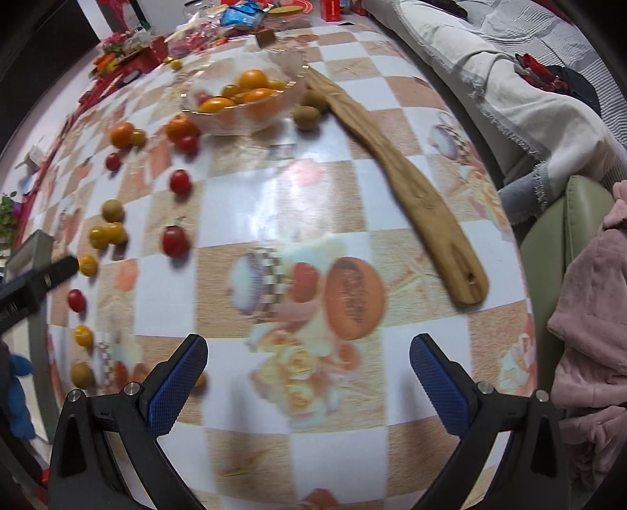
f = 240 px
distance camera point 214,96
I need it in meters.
Approx. 0.207 meters.
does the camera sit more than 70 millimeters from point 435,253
Yep.
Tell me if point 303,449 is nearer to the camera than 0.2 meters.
Yep.
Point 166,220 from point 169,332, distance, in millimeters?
Approx. 96 millimeters.
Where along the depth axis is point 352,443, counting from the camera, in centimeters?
Approx. 12.4 centimeters.
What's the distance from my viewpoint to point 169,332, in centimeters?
Approx. 15.4 centimeters.
